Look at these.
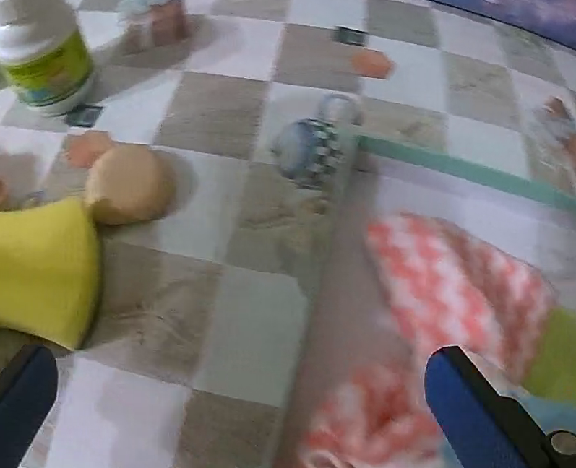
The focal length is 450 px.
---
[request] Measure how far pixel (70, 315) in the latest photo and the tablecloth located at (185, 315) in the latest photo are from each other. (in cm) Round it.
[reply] 6
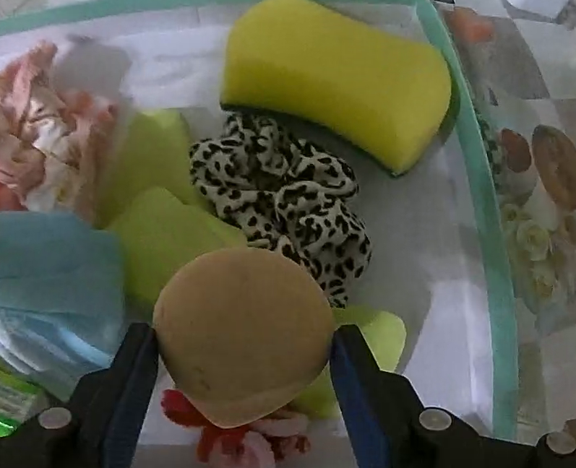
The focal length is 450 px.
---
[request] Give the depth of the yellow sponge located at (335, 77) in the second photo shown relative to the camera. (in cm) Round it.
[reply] 17
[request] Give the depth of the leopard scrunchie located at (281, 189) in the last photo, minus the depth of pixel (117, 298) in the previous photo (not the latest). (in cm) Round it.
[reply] -5
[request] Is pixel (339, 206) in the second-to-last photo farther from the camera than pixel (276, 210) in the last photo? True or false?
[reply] true
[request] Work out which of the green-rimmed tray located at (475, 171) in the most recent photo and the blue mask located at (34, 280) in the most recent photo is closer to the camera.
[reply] blue mask
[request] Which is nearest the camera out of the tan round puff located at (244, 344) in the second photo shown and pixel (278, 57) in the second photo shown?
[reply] tan round puff located at (244, 344) in the second photo shown
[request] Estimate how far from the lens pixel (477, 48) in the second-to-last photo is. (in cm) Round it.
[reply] 32
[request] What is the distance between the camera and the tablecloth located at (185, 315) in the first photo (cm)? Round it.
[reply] 21
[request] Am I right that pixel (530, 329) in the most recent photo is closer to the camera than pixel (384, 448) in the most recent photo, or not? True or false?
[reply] false
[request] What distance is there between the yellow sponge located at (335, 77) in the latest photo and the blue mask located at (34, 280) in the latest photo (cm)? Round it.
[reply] 14
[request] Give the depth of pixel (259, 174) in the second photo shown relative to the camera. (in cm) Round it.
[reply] 18
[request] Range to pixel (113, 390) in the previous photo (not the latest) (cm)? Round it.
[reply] 19
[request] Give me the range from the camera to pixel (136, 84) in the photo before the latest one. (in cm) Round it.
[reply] 28
